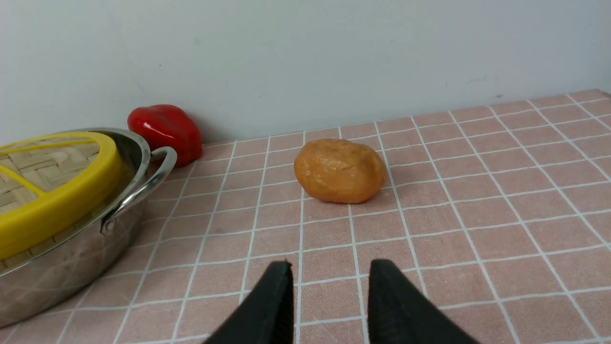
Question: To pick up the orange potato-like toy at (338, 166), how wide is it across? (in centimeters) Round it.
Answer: 6 cm

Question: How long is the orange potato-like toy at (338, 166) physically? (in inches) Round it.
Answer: 4 in

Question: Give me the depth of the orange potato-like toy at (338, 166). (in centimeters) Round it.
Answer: 41 cm

